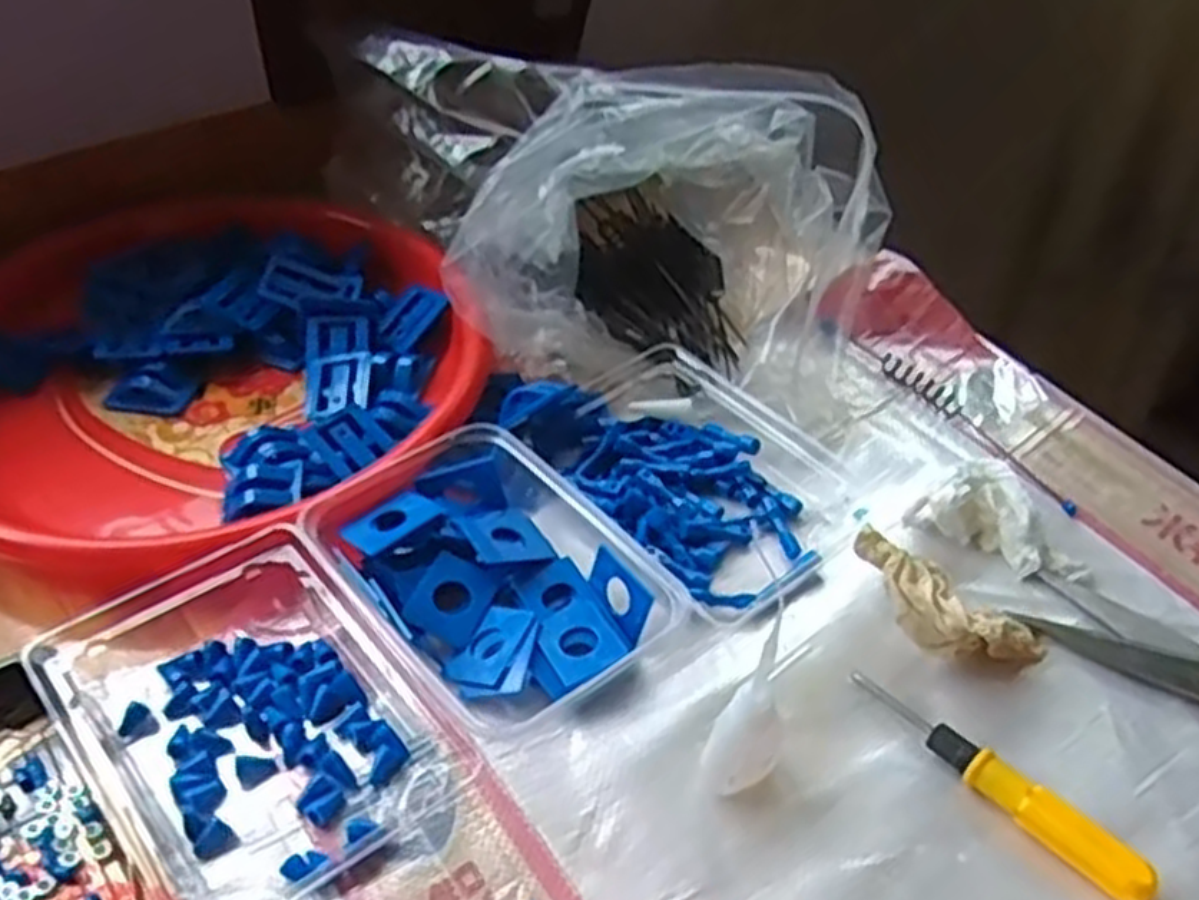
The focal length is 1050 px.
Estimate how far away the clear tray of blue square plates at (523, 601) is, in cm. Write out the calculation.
Edge pixels: (388, 465), (615, 689)
Real span ≈ 14.7 cm
Apparent span = √((615 − 388)² + (689 − 465)²) = 319 px
Distance from the camera = focal length × real span ÷ apparent span = 1050 × 14.7 ÷ 319 = 48.4 cm
